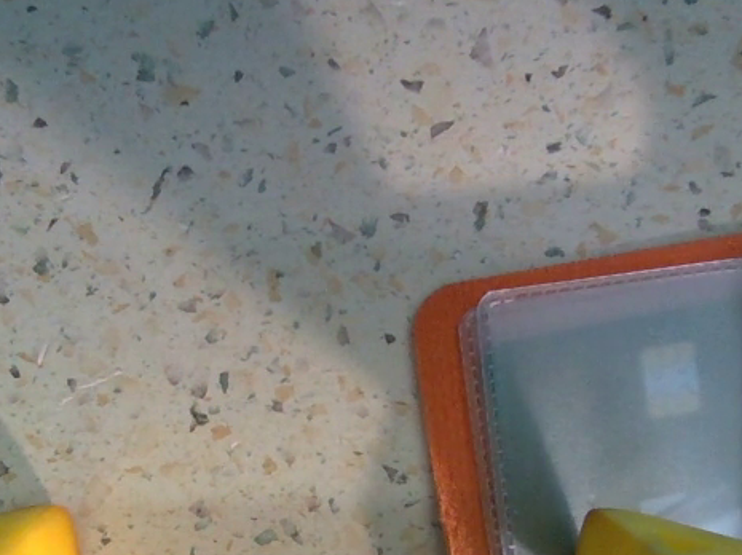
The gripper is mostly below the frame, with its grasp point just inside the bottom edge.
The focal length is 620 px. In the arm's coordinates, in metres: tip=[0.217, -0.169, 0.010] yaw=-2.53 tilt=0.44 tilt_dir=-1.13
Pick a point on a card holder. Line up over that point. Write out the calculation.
Card holder: pixel (441, 410)
Spot straight below the gripper: (323, 534)
Offset right in the picture ~ 0.019 m
Offset up in the picture ~ 0.020 m
Picture right, in the arm's axes = (cos(yaw), sin(yaw)) = (cos(-2.53), sin(-2.53)) = (-0.819, -0.574)
Picture up, in the arm's axes = (-sin(yaw), cos(yaw)) = (0.574, -0.819)
Move = offset right * picture right + offset up * picture up = 0.019 * (-0.819, -0.574) + 0.020 * (0.574, -0.819) = (-0.004, -0.027) m
Goal = tip + move = (0.217, -0.169) + (-0.004, -0.027) = (0.213, -0.196) m
Distance to move = sqrt((-0.004)**2 + (-0.027)**2) = 0.027 m
Lined up to begin with (within 0.02 m)? 0.027 >= 0.02, so no
